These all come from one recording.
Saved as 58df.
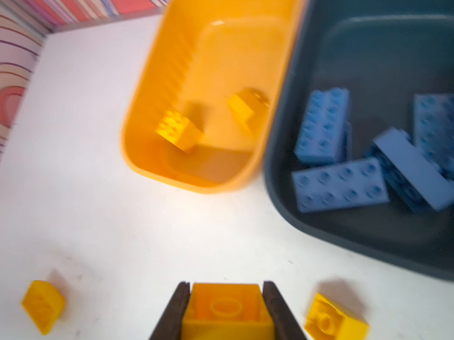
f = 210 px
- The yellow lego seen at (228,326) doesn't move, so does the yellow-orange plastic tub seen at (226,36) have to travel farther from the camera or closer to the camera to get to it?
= closer
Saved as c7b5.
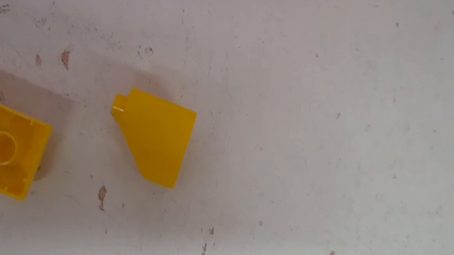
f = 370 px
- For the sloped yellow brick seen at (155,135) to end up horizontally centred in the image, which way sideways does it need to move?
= right
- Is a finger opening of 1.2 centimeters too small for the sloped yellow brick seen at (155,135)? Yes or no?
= yes
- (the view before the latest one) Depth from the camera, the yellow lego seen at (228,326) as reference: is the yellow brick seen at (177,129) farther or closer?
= farther
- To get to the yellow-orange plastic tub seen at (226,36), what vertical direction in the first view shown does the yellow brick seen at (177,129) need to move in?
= up
